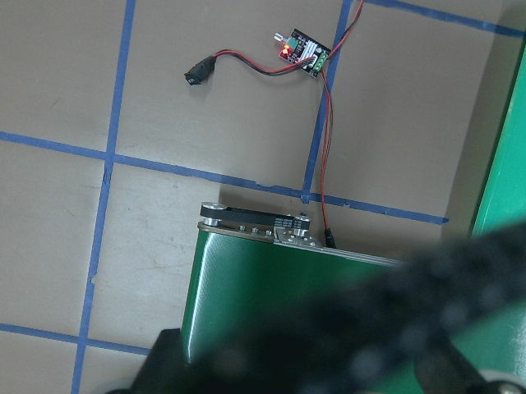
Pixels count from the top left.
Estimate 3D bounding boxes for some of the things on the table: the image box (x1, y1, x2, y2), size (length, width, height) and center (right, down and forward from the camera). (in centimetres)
black power connector: [184, 56, 216, 85], [4.0, 1.9, 2.0], [-6.8, -14.3, 43.6] cm

